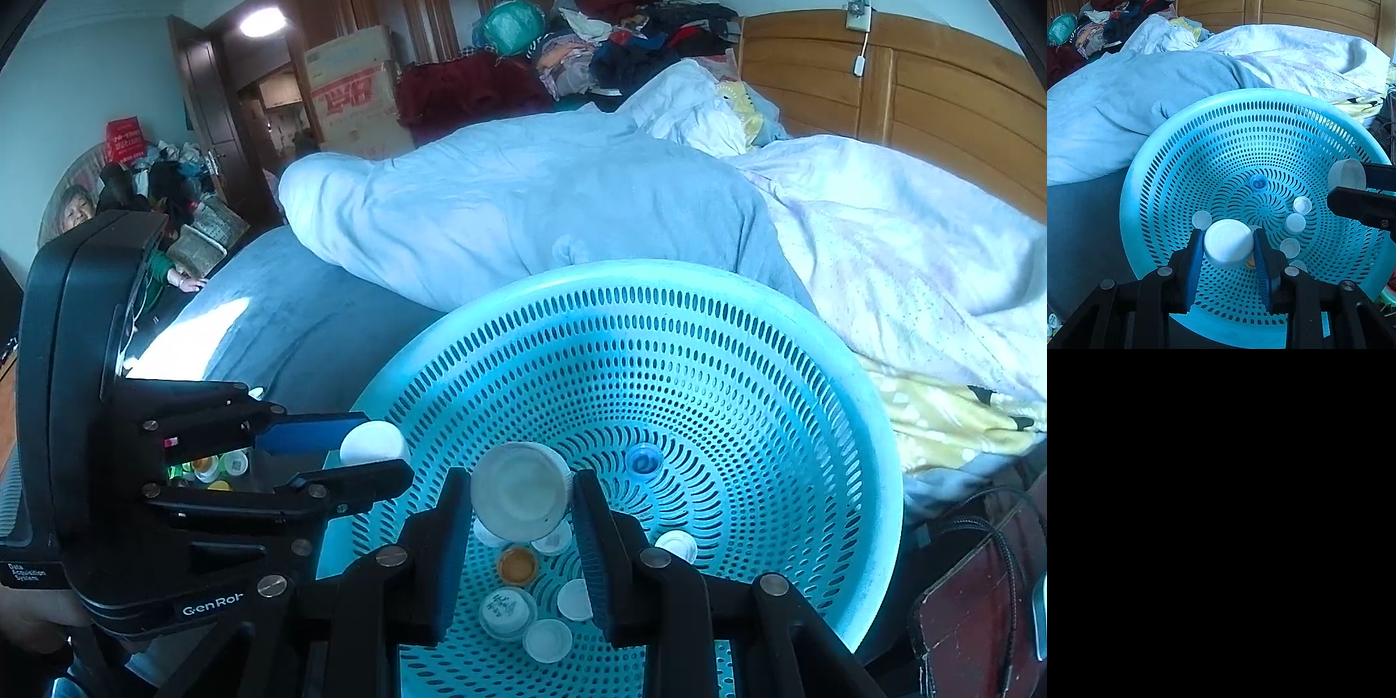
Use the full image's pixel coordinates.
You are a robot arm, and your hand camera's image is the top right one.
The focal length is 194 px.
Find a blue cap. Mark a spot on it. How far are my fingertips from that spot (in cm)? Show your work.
Where the fingertips would meet: pixel (1225, 237), depth: about 13.1 cm
Blue cap: pixel (1259, 183), depth: about 33.5 cm
Ahead = object depth - fingertip depth = 33.5 - 13.1 = 20.4 cm
Right of the fingertips: about 5.9 cm
Down from the fingertips: about -4.1 cm
Distance = sqrt(ahead^2 + right^2 + down^2) = sqrt(20.4^2 + 5.9^2 + (-4.1)^2) = 21.6 cm
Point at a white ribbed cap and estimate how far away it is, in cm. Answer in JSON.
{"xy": [1229, 246], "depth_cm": 11.2}
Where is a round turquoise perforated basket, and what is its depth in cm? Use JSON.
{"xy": [1194, 121], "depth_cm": 30.3}
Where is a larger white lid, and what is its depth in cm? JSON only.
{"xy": [1347, 175], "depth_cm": 10.8}
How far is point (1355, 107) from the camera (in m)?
0.394
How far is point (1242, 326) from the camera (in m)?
0.136
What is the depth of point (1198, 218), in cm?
29.6
